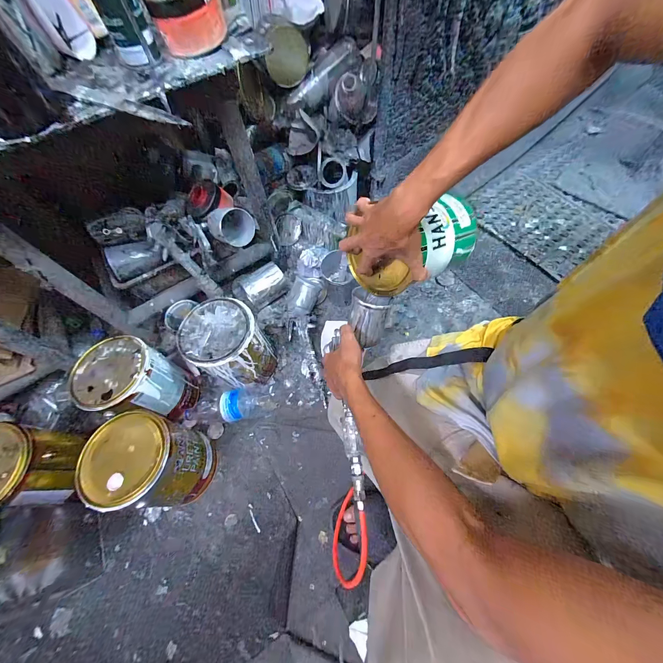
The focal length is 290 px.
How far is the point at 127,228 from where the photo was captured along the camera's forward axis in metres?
0.691

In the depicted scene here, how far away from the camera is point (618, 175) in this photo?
0.960 meters

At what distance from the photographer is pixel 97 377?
0.583 m

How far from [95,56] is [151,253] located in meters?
0.340

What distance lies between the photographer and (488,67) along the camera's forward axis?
74.5cm

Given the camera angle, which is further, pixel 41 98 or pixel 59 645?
pixel 59 645

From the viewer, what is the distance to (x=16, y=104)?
355mm

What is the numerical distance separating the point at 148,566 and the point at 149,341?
1.759 feet

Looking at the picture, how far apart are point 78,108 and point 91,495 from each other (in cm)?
58.1

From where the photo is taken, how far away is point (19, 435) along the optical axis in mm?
554

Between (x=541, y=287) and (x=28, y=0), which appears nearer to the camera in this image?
(x=28, y=0)

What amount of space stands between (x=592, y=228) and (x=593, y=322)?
95.1cm

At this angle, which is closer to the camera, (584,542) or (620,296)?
(620,296)

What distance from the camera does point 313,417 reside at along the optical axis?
0.706 meters

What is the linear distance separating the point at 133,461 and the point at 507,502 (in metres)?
0.572

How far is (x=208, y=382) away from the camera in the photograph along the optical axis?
78.0 centimetres

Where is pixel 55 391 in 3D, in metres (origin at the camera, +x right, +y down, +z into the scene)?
(-0.717, 0.156, 0.754)

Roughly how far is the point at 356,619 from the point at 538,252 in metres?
1.024

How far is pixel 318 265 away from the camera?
84.4 cm

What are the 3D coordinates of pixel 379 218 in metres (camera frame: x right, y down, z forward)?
(0.069, -0.160, 0.411)

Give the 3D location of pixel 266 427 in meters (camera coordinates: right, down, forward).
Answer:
(-0.156, 0.230, 0.700)

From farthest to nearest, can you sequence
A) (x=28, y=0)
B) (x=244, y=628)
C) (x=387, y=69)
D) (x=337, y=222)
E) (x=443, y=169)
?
(x=337, y=222), (x=387, y=69), (x=244, y=628), (x=28, y=0), (x=443, y=169)

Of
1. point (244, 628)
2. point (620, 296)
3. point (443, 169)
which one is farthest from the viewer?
point (244, 628)
